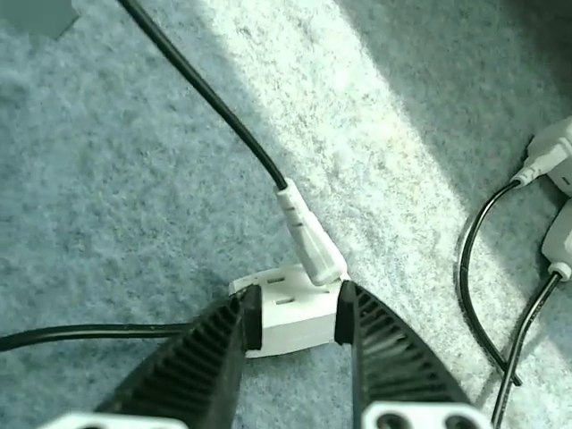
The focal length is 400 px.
Q: i need the depth for the plug located at (308, 236)
A rough figure will do.
A: 0.14 m.
Q: i need the depth for the white outlet socket located at (286, 333)
A rough figure will do.
A: 0.15 m.
Q: i need the depth for the spot at pixel (278, 156)
A rough figure will do.
A: 0.19 m.
